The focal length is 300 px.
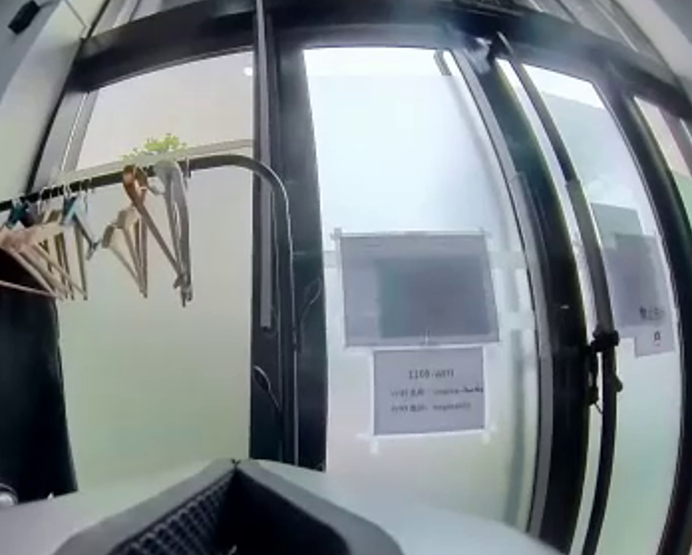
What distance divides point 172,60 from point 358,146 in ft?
3.108

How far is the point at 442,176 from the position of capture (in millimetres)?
913

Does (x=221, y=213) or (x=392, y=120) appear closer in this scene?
(x=221, y=213)

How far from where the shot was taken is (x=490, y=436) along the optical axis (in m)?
0.725

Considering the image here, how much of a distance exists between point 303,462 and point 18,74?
162.9cm

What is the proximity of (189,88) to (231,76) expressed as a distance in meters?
0.174

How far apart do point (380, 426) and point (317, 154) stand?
2.525ft

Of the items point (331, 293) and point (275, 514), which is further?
point (331, 293)

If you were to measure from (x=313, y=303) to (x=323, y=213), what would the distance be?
25.3 cm

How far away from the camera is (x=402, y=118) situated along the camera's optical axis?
965 millimetres

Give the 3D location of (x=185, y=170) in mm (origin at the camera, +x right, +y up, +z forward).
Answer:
(-277, 204, 479)

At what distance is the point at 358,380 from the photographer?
0.724 m

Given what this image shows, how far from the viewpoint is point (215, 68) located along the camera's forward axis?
1.038 m

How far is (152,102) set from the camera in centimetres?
95.9

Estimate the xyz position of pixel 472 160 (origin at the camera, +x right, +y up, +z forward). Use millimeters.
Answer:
(403, 359, 945)

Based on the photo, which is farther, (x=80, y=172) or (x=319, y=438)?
(x=80, y=172)

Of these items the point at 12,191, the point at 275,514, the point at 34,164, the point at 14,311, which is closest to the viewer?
the point at 275,514

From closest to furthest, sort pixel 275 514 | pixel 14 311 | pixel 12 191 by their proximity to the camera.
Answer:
1. pixel 275 514
2. pixel 14 311
3. pixel 12 191

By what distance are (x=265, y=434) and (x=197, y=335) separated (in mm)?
310

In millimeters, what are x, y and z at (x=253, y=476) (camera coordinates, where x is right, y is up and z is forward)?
(-27, -66, 85)

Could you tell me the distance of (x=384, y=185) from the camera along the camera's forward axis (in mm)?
881

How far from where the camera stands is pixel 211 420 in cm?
64.1

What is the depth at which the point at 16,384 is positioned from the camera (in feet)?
1.226
